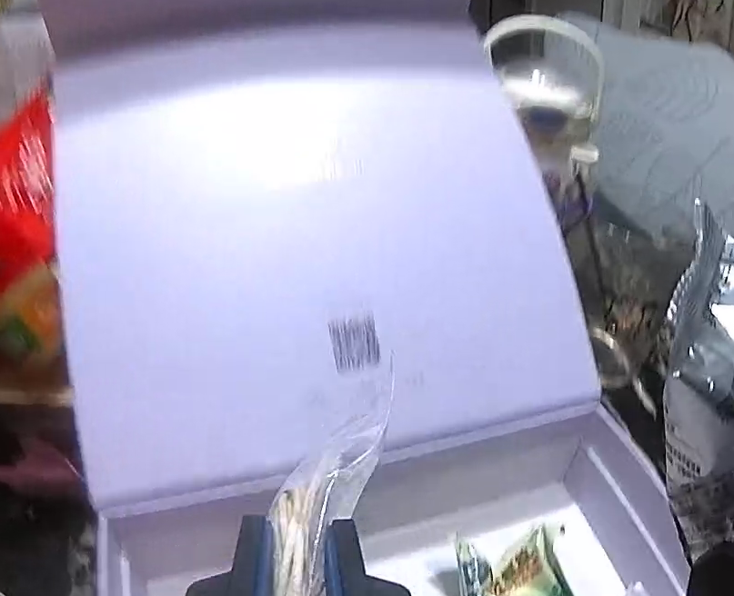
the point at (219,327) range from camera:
20.9cm.
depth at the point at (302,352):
21.3cm.
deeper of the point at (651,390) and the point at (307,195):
The point at (651,390).
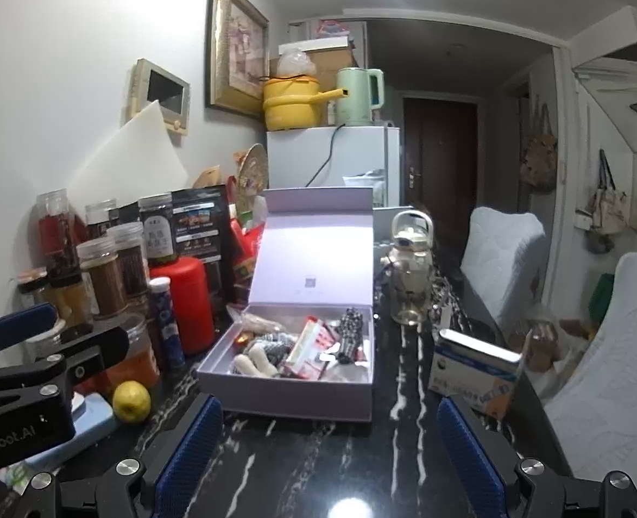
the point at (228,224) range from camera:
63.5cm.
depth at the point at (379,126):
119.5cm.
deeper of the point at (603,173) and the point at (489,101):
The point at (489,101).
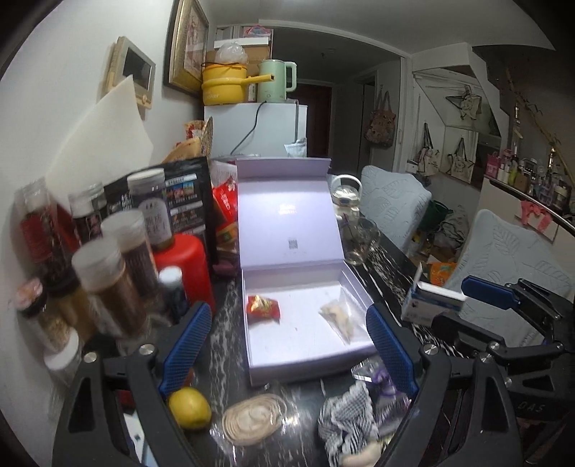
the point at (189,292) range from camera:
31.5cm.
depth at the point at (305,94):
321.0cm.
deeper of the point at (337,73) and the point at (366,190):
The point at (337,73).
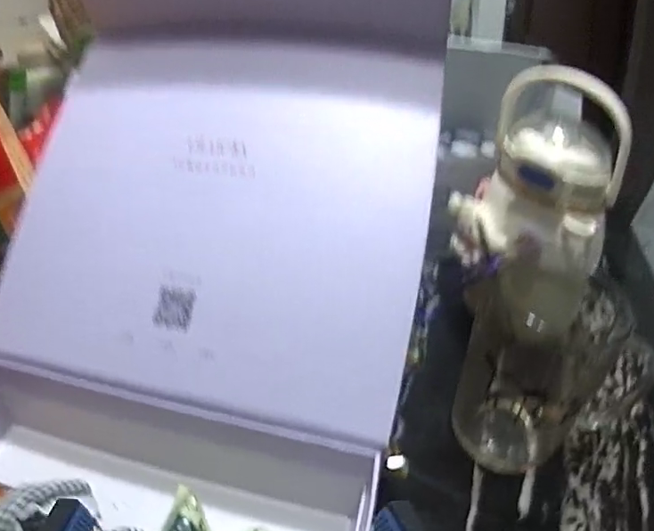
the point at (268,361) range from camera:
24.5cm.
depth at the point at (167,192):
27.7cm.
